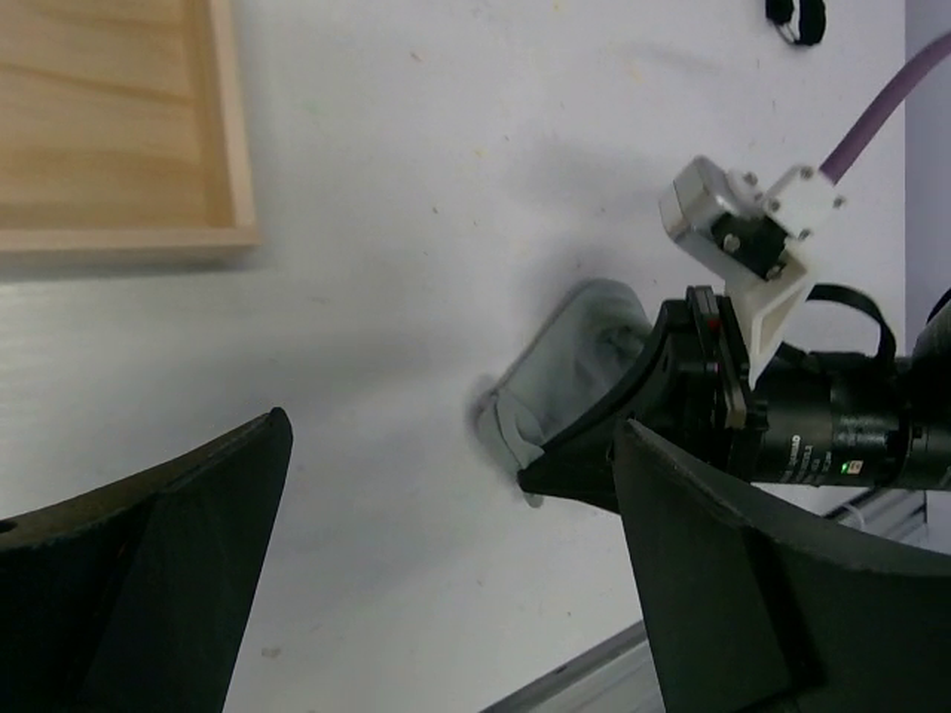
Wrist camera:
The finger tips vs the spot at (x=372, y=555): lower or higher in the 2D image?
higher
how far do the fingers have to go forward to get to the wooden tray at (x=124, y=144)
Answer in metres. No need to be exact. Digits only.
0.12
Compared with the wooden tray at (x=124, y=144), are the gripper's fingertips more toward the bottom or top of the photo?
bottom
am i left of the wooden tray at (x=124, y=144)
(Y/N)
N
